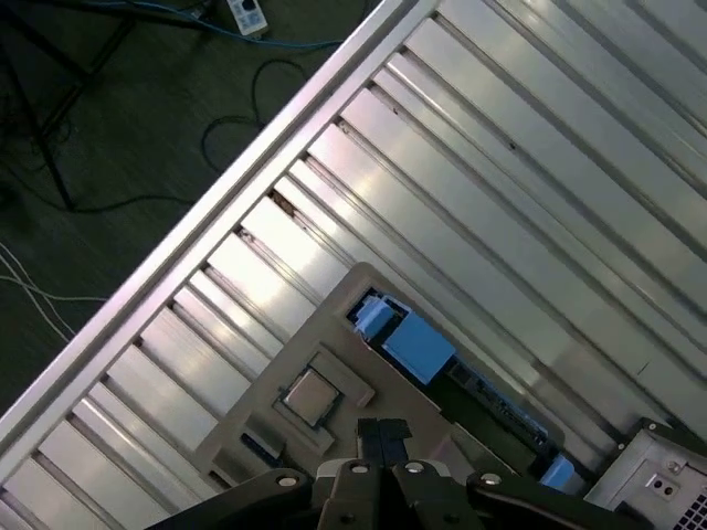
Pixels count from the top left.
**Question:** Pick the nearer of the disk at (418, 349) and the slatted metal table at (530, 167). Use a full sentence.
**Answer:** Looking at the disk at (418, 349) and the slatted metal table at (530, 167), what sits nearer the lens is the disk.

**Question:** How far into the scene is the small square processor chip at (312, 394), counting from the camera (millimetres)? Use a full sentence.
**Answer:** The small square processor chip at (312, 394) appears at a camera distance of 332 mm.

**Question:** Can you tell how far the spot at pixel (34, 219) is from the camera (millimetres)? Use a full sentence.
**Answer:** The camera sees the spot at pixel (34, 219) at a depth of 1191 mm.

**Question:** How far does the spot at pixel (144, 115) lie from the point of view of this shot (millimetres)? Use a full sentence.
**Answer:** As far as I can tell, the spot at pixel (144, 115) is 1201 mm from the camera.

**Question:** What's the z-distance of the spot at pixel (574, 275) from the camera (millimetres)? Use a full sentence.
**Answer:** The spot at pixel (574, 275) appears at a camera distance of 355 mm.

